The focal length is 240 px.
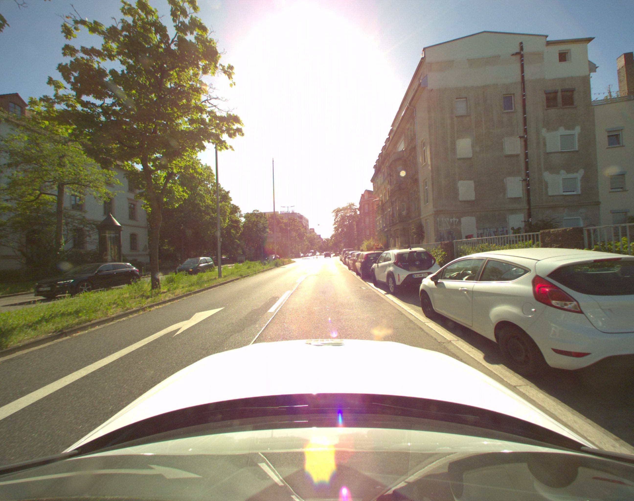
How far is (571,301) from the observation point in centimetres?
245

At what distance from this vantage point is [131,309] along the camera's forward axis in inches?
246

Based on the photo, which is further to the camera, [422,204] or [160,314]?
[422,204]

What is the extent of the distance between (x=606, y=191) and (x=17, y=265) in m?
49.7

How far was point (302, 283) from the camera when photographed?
1157 centimetres

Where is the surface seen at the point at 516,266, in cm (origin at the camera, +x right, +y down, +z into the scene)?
(253, 22, 307)

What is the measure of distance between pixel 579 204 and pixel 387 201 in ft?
69.6

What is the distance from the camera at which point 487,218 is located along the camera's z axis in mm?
20291

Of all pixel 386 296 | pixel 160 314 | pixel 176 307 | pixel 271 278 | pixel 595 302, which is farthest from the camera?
pixel 271 278

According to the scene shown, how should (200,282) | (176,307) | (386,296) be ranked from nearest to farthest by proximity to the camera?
1. (176,307)
2. (386,296)
3. (200,282)

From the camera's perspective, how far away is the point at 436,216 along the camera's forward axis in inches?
808

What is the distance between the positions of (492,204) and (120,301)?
82.4ft

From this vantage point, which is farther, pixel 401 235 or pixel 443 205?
pixel 401 235

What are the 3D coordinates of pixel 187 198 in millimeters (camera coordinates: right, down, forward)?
(-5322, -2009, 9453)

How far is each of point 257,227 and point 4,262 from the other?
4183 cm

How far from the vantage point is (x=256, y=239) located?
191 ft

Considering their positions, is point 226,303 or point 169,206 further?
point 169,206

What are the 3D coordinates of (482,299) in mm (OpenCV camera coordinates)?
(2340, 717, 3438)

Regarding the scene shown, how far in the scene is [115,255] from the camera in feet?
64.1

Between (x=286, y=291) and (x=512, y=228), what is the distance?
68.5 ft

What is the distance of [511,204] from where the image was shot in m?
20.2

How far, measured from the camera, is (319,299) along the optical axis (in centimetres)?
758

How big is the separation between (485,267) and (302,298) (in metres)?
5.41
